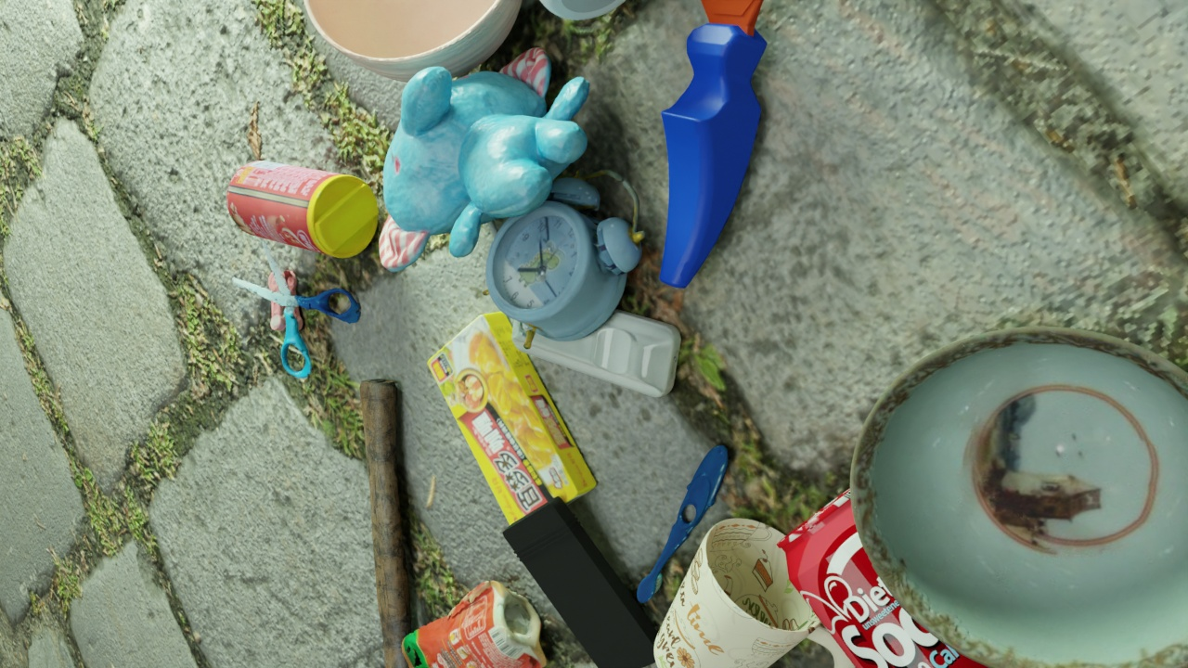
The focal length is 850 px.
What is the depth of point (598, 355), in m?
0.577
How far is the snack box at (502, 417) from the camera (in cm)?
63.9
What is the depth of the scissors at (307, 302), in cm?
75.2
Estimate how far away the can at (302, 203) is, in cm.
71.4
